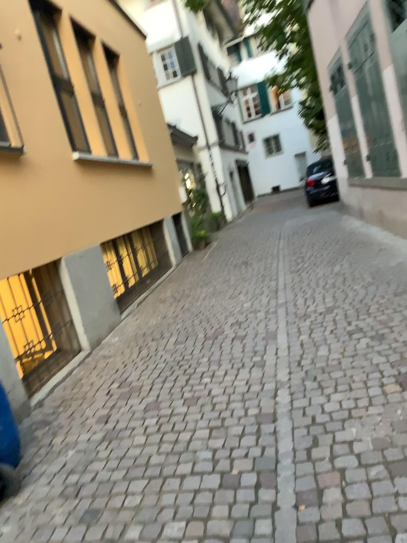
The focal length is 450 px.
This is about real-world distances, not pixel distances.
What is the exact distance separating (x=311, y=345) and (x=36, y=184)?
2.91 meters

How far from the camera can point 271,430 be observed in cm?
252

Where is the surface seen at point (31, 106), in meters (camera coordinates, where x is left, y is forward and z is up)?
(1.70, 4.52, 1.59)

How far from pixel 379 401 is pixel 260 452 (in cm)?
75

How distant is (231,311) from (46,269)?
1967 millimetres

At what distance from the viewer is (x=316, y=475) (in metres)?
2.07

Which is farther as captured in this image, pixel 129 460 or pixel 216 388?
pixel 216 388

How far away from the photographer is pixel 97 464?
100 inches

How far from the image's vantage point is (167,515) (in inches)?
79.6

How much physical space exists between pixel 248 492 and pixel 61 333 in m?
2.91

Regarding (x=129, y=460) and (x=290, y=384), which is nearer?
(x=129, y=460)

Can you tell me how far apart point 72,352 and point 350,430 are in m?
3.03

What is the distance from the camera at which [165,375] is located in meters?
3.58

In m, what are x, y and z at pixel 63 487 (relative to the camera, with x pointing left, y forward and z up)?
(0.73, 2.39, -1.17)

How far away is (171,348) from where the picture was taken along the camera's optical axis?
4199 millimetres

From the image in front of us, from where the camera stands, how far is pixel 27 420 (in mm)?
3244

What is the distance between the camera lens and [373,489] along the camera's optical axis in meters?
1.90

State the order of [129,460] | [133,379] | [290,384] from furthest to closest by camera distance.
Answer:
[133,379] → [290,384] → [129,460]

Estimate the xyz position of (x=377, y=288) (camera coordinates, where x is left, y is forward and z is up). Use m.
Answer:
(-1.76, 4.55, -0.23)

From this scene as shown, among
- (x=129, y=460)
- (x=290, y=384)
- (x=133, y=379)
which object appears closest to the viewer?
(x=129, y=460)

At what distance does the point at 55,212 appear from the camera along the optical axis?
4.51 metres

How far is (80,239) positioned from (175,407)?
2506mm

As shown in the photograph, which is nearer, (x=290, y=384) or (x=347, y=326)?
(x=290, y=384)
